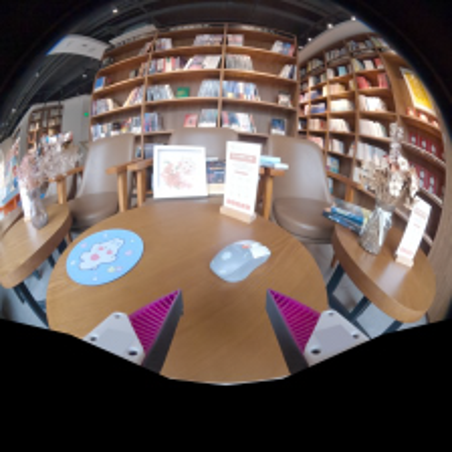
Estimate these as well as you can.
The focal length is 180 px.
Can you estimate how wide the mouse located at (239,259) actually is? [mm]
58 mm

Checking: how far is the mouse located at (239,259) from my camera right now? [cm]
30.3 cm

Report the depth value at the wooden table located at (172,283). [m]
0.278 m

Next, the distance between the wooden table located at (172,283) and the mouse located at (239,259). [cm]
12.2 cm

